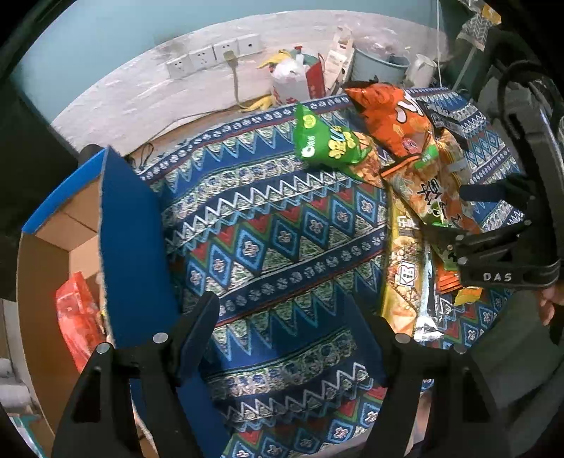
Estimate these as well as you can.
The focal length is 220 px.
**How much further from the camera does the white plastic bag at <288, 80> appear to be than the green bag at <324, 141>?**
It's 33.8 centimetres farther away.

**How much further from the camera does the large orange bag at <394, 116> appear to be than the blue cardboard box at <134, 239>?**
It's 5.3 centimetres farther away.

**How much further from the camera does the grey bucket at <377, 67> appear to be than point <148, 73>?**
It's 7.8 centimetres farther away.

**How much further from the camera does the patterned tablecloth at <275, 229> appear to be than the gold nut pack at <402, 268>?**
It's 3.6 centimetres farther away.

**Report the depth value at point <435, 252>.**
That's 18.9 centimetres.

**Estimate how far from the lens point <158, 324> is.**
Close to 14.6 centimetres.

**the depth at point <337, 347>?**
It's about 17.6 centimetres away.

